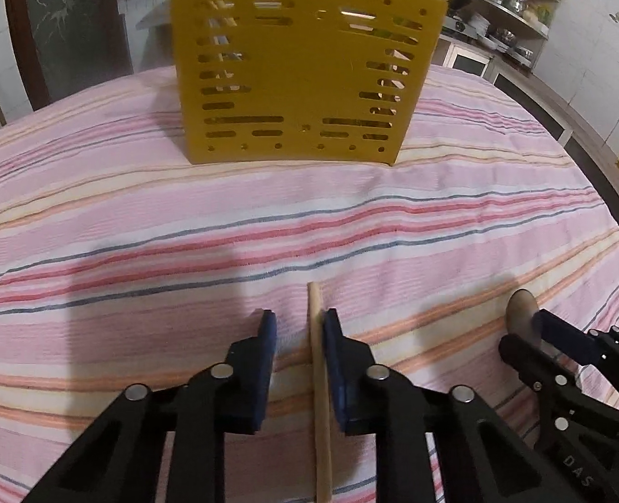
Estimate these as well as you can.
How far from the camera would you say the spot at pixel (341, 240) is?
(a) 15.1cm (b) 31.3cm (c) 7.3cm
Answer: a
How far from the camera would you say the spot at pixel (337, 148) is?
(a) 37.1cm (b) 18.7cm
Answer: b
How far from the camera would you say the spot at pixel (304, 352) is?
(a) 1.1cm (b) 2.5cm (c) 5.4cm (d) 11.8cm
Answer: d
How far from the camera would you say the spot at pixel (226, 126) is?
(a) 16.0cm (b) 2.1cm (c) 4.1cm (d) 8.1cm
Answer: a
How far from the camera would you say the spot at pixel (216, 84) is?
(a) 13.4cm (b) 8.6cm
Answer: a
